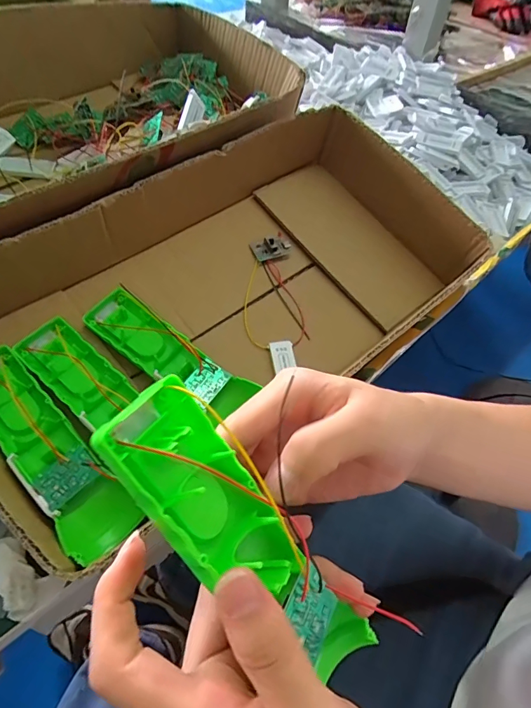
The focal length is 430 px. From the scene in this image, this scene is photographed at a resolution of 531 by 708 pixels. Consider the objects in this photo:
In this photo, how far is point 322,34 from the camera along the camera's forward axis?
30.84 inches

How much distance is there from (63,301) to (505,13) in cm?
142.7

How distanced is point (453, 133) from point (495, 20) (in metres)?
0.933

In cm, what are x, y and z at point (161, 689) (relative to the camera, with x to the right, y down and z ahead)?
(-3.4, 10.8, 13.7)

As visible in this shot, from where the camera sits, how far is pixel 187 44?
1.704 feet

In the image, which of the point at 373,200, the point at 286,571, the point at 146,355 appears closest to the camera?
the point at 286,571

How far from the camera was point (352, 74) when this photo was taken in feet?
2.126

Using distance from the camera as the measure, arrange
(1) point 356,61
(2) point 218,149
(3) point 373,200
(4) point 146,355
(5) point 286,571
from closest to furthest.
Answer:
(5) point 286,571 → (4) point 146,355 → (2) point 218,149 → (3) point 373,200 → (1) point 356,61

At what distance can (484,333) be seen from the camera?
145.9 centimetres

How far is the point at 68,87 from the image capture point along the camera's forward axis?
1.669ft

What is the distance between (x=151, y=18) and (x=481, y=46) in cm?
91.9

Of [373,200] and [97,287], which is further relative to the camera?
[373,200]

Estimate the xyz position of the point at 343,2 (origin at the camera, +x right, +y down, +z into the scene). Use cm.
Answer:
(17.4, -77.8, 94.2)

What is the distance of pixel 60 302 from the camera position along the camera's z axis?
1.162 feet

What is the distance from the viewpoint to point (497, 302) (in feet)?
4.445

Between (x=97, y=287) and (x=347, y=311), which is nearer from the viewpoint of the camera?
(x=97, y=287)

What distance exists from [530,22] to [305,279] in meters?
1.282

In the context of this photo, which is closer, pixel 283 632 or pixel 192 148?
pixel 283 632

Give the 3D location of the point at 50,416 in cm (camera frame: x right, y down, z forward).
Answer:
(-15.0, 4.4, 29.7)

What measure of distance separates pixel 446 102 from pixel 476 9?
3.168ft

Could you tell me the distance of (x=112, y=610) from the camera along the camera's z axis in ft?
0.481

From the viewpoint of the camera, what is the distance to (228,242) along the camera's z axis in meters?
0.412

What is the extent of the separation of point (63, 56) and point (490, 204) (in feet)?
1.725
